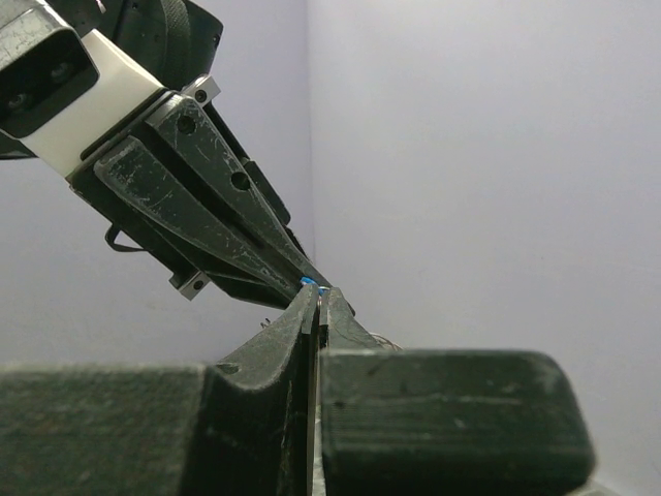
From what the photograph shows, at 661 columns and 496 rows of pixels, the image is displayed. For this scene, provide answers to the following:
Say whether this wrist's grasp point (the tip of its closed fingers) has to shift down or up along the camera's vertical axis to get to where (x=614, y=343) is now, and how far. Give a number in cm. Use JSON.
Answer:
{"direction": "down", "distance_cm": 11.2}

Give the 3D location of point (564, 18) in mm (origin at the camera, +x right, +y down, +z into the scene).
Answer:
(291, -292, 516)

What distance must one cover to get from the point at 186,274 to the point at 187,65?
0.416 feet

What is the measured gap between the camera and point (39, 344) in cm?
65.9

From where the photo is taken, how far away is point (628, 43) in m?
0.469

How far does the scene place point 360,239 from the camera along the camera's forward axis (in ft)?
2.859

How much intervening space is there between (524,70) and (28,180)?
0.751 metres

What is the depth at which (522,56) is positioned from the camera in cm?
56.4

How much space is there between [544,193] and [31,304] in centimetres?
80.2

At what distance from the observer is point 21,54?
0.424ft

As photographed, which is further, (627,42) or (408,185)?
(408,185)

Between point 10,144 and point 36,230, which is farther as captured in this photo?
point 36,230

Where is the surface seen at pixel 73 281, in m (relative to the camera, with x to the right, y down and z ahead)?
(-0.444, 0.061, 0.676)

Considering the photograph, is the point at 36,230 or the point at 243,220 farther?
the point at 36,230

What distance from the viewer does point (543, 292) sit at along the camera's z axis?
0.588m

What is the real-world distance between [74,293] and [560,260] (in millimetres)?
767

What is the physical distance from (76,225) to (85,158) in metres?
0.586

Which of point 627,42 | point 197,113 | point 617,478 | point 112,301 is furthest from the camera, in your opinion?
point 112,301

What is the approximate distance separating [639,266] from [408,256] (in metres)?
0.369

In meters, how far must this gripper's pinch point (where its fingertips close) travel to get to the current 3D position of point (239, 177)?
0.075

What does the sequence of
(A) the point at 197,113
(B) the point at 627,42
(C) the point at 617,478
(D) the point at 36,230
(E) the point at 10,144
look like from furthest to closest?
(D) the point at 36,230 → (C) the point at 617,478 → (B) the point at 627,42 → (E) the point at 10,144 → (A) the point at 197,113

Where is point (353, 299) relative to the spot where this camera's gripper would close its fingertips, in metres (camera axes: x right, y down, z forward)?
(0.038, 0.105, 0.768)

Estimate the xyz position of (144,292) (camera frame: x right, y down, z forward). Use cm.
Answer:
(-36.2, 8.9, 75.4)

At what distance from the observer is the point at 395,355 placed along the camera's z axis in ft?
0.116

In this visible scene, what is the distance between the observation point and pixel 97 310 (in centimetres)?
70.7

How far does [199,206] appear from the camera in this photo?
17.9cm

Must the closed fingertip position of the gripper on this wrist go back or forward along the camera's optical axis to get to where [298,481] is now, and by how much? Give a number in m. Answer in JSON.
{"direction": "back", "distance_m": 0.071}
